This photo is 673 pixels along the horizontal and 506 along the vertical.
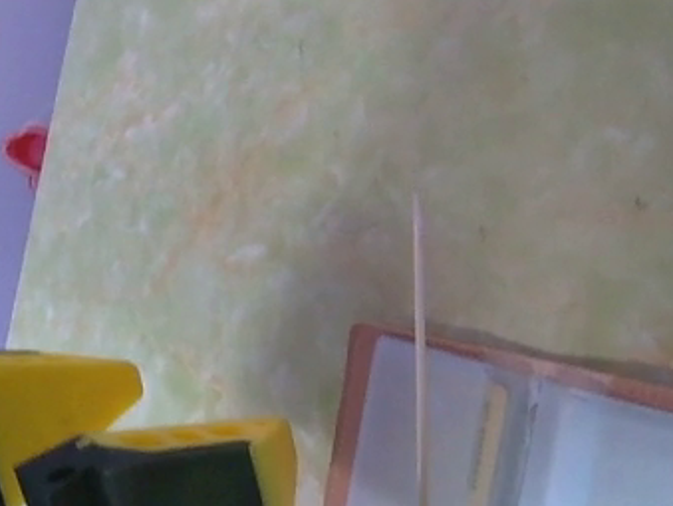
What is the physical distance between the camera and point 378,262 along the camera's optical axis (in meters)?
0.271

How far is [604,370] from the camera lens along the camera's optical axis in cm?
19.4

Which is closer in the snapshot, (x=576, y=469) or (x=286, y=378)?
(x=576, y=469)

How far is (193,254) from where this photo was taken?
1.232 feet

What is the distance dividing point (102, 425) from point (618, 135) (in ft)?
0.681

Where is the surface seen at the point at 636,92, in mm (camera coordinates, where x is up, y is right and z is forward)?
(43, 80, 200)

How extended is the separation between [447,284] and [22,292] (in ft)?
1.348

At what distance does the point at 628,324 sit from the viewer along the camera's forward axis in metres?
0.191

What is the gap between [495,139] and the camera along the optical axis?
237 mm

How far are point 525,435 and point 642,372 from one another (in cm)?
3.7

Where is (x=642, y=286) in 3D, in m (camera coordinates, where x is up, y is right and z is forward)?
(-0.008, 0.077, 0.189)

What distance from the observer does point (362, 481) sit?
0.257 meters

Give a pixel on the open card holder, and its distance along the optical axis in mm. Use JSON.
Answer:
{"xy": [642, 491], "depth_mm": 176}

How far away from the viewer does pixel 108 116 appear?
1.614 feet

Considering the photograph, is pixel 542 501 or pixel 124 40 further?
pixel 124 40

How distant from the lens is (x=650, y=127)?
0.639 feet

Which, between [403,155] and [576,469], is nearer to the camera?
[576,469]

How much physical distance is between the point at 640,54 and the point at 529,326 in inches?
3.14
